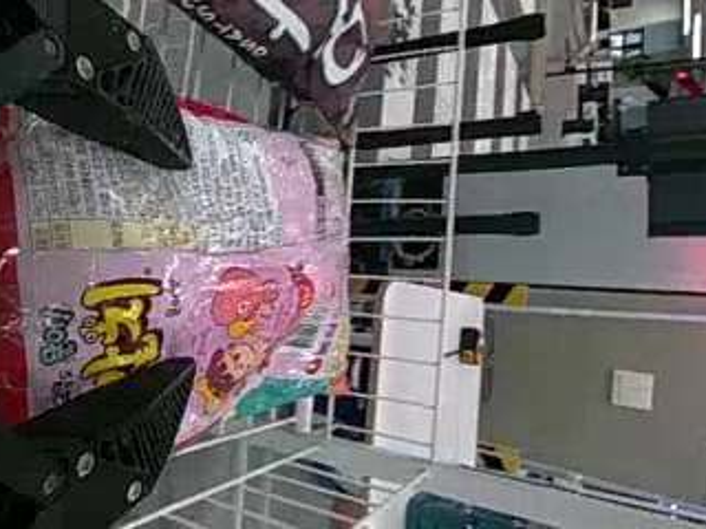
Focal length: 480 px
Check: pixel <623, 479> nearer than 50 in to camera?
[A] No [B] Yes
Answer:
A
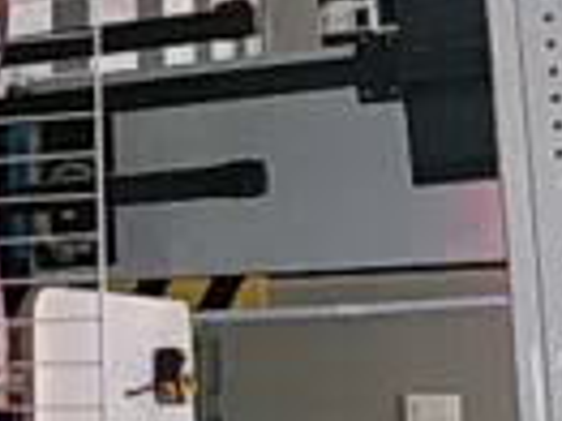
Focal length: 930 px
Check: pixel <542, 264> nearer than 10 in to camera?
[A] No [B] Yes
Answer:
A
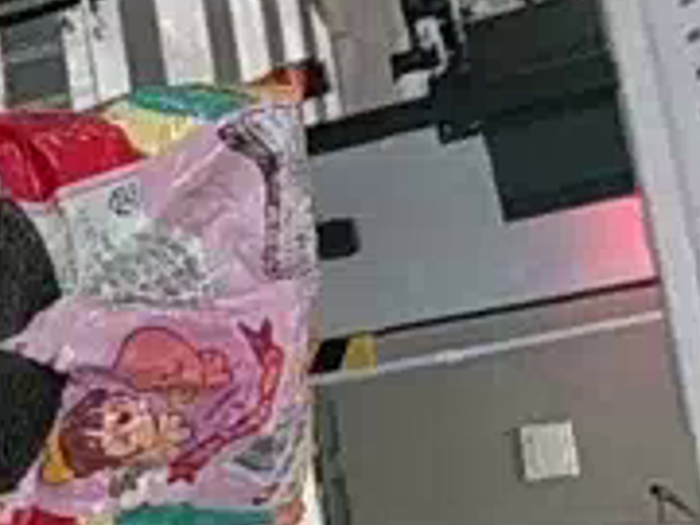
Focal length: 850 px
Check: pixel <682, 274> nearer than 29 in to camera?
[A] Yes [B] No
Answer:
A
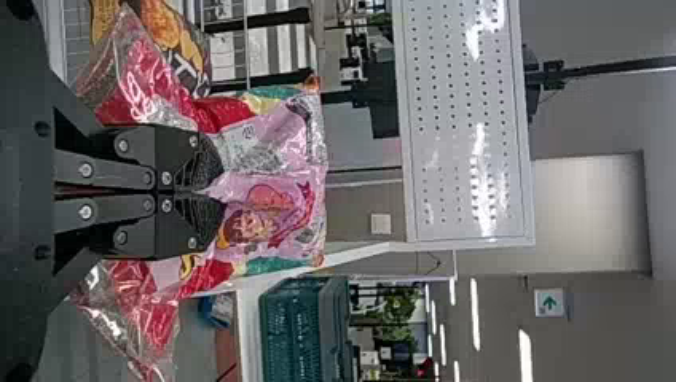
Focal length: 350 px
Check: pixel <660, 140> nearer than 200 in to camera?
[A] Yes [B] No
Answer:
A
